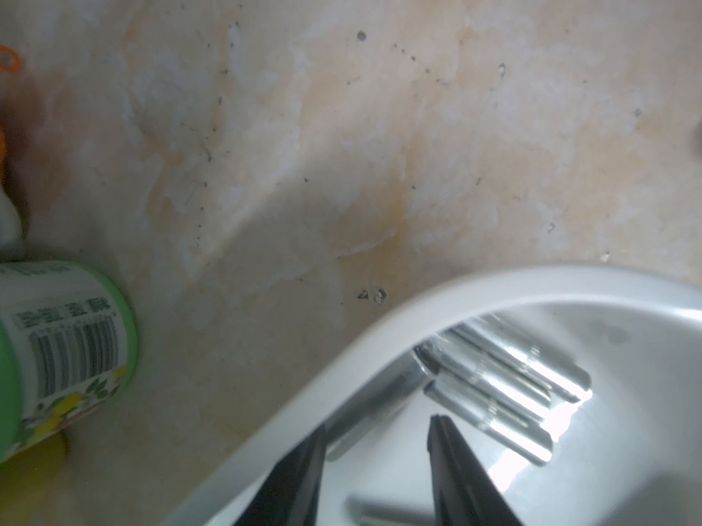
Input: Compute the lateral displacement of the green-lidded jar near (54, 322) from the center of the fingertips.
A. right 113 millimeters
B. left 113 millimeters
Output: B. left 113 millimeters
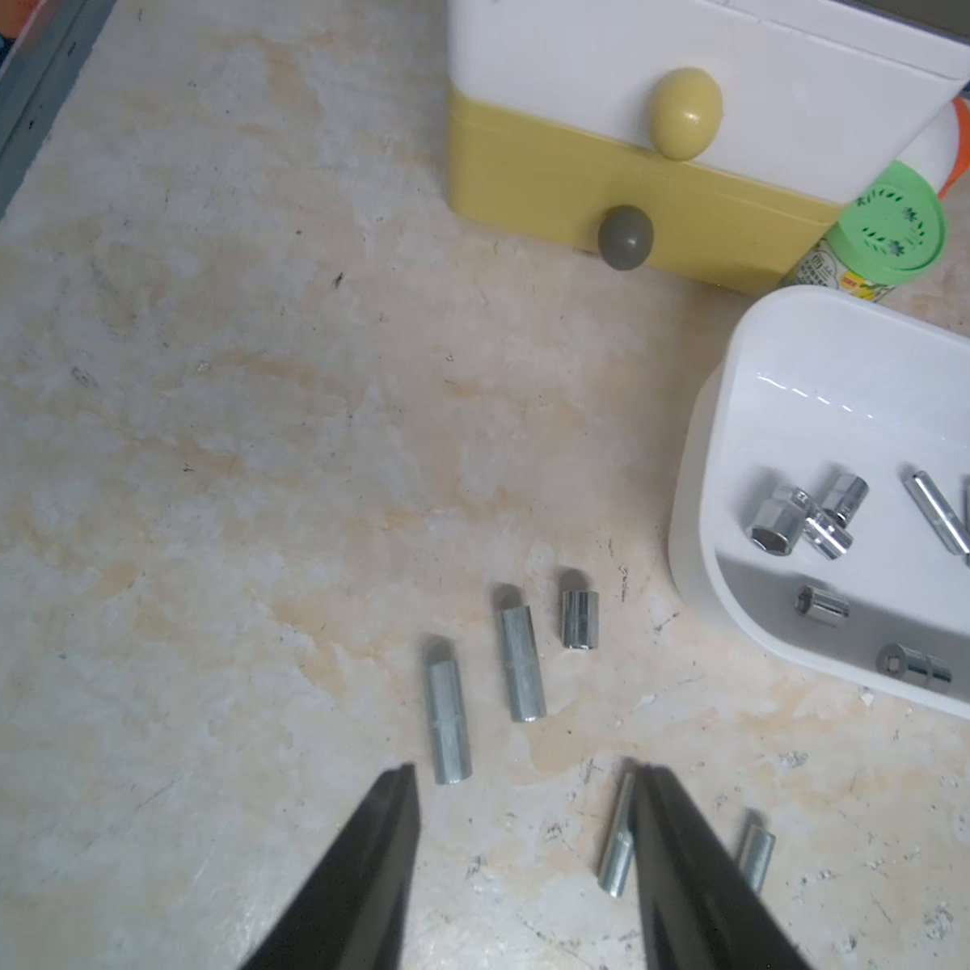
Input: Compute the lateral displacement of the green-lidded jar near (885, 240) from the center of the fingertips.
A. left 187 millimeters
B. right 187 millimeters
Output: B. right 187 millimeters
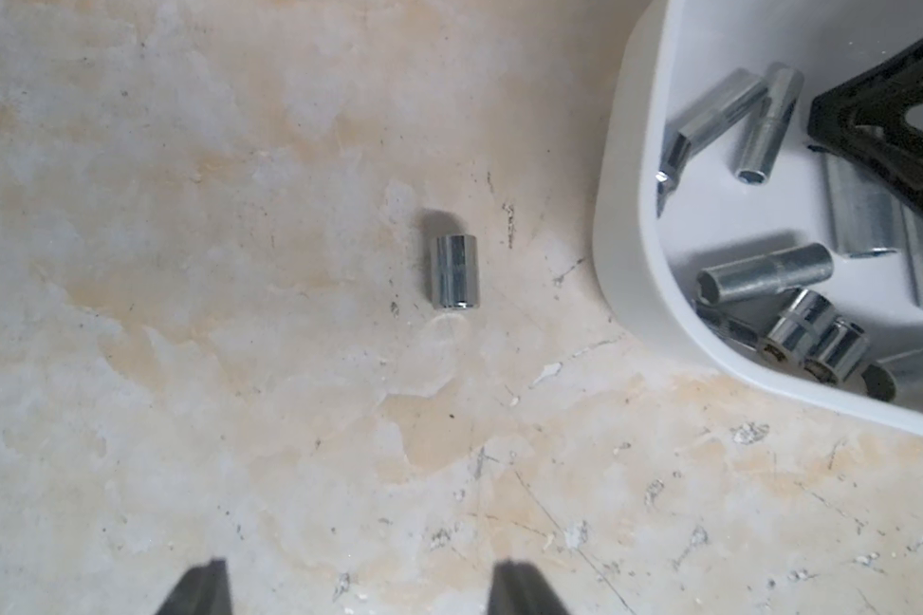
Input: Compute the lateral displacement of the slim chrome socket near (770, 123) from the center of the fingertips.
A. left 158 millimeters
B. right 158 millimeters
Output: B. right 158 millimeters
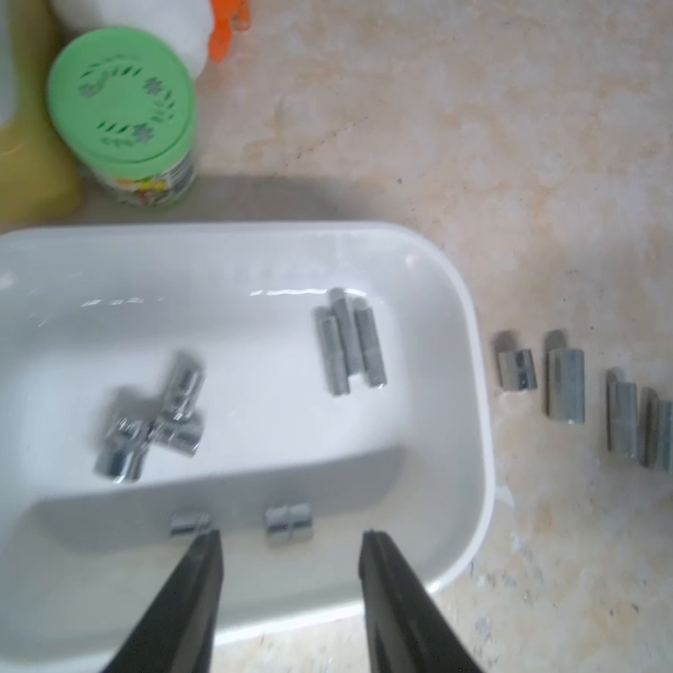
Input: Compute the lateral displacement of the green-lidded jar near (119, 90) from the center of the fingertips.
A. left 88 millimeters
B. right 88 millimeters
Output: A. left 88 millimeters
